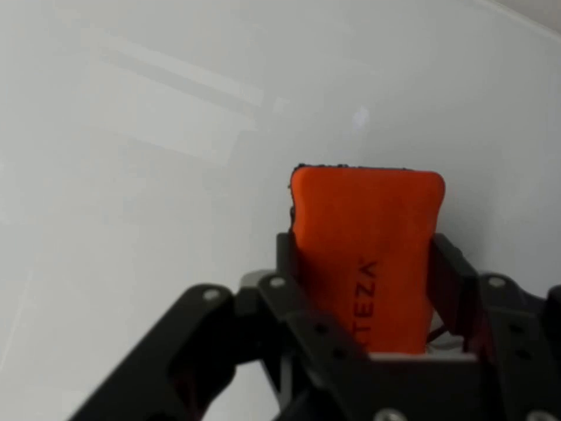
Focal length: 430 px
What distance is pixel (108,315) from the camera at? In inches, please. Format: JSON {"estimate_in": 8.3}
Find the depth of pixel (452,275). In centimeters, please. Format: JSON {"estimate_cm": 13.7}
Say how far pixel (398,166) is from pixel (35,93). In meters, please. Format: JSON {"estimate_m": 0.184}
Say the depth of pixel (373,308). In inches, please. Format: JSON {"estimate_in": 6.1}
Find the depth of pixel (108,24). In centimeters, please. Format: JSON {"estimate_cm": 20.2}
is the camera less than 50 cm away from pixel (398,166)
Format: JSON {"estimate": true}
